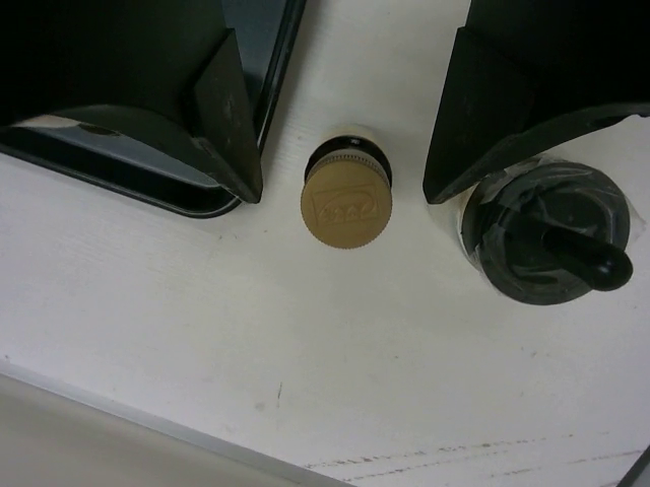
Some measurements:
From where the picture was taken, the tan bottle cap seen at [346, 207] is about 12.0cm away.
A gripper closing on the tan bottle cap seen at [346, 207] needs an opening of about 2.7cm.
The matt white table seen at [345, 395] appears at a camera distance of 31.8cm.
